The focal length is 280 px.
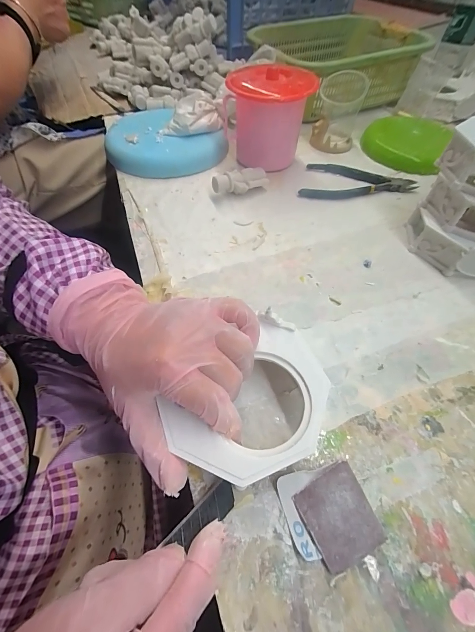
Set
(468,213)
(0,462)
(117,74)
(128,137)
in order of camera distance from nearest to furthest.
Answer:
(0,462)
(468,213)
(128,137)
(117,74)

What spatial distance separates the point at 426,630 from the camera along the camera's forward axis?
156mm

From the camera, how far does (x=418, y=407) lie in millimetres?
226

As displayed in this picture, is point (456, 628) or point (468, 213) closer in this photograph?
point (456, 628)

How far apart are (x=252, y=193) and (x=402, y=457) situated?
34.1 cm

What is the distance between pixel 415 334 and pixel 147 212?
1.070ft

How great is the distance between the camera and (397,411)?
0.22 m

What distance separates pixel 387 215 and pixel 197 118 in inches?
11.81

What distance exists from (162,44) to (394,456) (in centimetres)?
71.8

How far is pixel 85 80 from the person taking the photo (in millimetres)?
572

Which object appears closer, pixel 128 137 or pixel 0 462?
pixel 0 462

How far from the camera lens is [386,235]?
341mm

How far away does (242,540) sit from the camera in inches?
6.94

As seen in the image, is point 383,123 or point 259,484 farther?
point 383,123

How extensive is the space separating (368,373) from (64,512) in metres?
0.27

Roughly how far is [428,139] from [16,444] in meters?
0.62

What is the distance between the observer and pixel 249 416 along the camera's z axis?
0.22 m

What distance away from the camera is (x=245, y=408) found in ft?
0.73

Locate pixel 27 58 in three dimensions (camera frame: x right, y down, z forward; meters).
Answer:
(-0.314, -0.385, 0.418)

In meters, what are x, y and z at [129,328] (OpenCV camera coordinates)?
(-0.072, 0.009, 0.189)

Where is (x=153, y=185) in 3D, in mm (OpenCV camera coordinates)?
(-116, -179, 385)

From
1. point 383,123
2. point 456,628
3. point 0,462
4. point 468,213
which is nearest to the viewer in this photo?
point 456,628

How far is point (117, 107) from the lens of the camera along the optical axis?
19.96 inches
